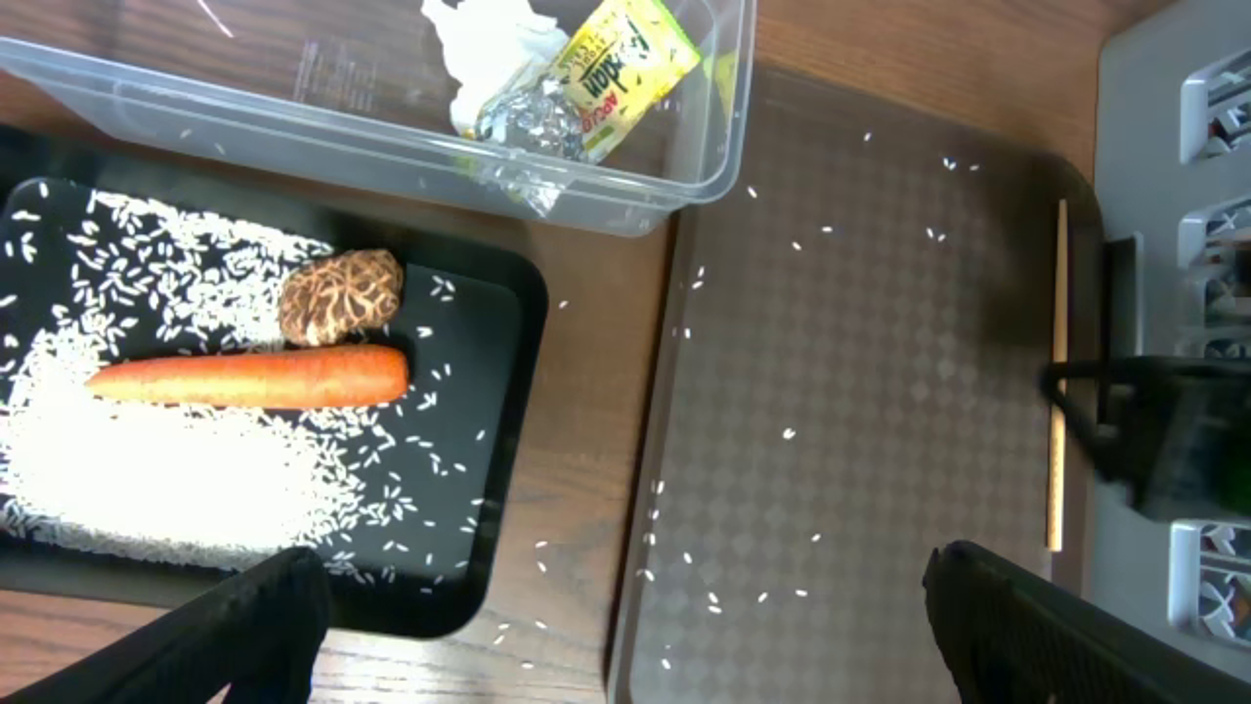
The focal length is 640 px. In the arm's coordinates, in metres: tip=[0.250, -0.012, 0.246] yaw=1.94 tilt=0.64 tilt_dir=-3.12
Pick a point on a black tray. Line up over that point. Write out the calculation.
Black tray: pixel (491, 491)
Where the gripper would land: (512, 479)
Offset right in the picture ≈ -0.010 m
Offset up in the picture ≈ -0.006 m
Picture right, in the arm's axes = (cos(yaw), sin(yaw)) = (cos(1.94), sin(1.94)) = (-0.361, 0.933)
Picture up, in the arm's axes = (-sin(yaw), cos(yaw)) = (-0.933, -0.361)
Move = offset right · picture right + offset up · picture up = -0.010 · (-0.361, 0.933) + (-0.006) · (-0.933, -0.361) = (0.009, -0.007) m
Target = tip + move = (0.250, -0.012) + (0.009, -0.007) = (0.259, -0.019) m
Distance to move = √(0.009² + (-0.007)²) = 0.011 m
Lined up before the move (within 0.02 m)? 0.011 < 0.02, so yes
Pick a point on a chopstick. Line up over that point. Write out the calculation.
Chopstick: pixel (1060, 333)
Where the gripper would land: (512, 479)
Offset right in the picture ≈ 0.358 m
Offset up in the picture ≈ 0.095 m
Picture right, in the arm's axes = (cos(yaw), sin(yaw)) = (cos(1.94), sin(1.94)) = (-0.361, 0.933)
Picture up, in the arm's axes = (-sin(yaw), cos(yaw)) = (-0.933, -0.361)
Move = offset right · picture right + offset up · picture up = 0.358 · (-0.361, 0.933) + 0.095 · (-0.933, -0.361) = (-0.218, 0.300) m
Target = tip + move = (0.250, -0.012) + (-0.218, 0.300) = (0.032, 0.288) m
Distance to move = √((-0.218)² + 0.300²) = 0.371 m
Lined up before the move (within 0.02 m)? 0.371 ≥ 0.02, so no
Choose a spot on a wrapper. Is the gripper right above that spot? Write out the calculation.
Wrapper: pixel (513, 98)
Where the gripper would land: (512, 479)
Offset right in the picture ≈ -0.010 m
Offset up in the picture ≈ 0.188 m
Picture right, in the arm's axes = (cos(yaw), sin(yaw)) = (cos(1.94), sin(1.94)) = (-0.361, 0.933)
Picture up, in the arm's axes = (-sin(yaw), cos(yaw)) = (-0.933, -0.361)
Move = offset right · picture right + offset up · picture up = -0.010 · (-0.361, 0.933) + 0.188 · (-0.933, -0.361) = (-0.172, -0.077) m
Target = tip + move = (0.250, -0.012) + (-0.172, -0.077) = (0.078, -0.089) m
Distance to move = √((-0.172)² + (-0.077)²) = 0.188 m
Lined up (within 0.02 m)? 0.188 ≥ 0.02, so no
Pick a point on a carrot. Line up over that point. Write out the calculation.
Carrot: pixel (257, 378)
Where the gripper would land: (512, 479)
Offset right in the picture ≈ -0.121 m
Offset up in the picture ≈ 0.048 m
Picture right, in the arm's axes = (cos(yaw), sin(yaw)) = (cos(1.94), sin(1.94)) = (-0.361, 0.933)
Picture up, in the arm's axes = (-sin(yaw), cos(yaw)) = (-0.933, -0.361)
Move = offset right · picture right + offset up · picture up = -0.121 · (-0.361, 0.933) + 0.048 · (-0.933, -0.361) = (-0.001, -0.130) m
Target = tip + move = (0.250, -0.012) + (-0.001, -0.130) = (0.249, -0.142) m
Distance to move = √((-0.001)² + (-0.130)²) = 0.130 m
Lined up before the move (within 0.02 m)? 0.130 ≥ 0.02, so no
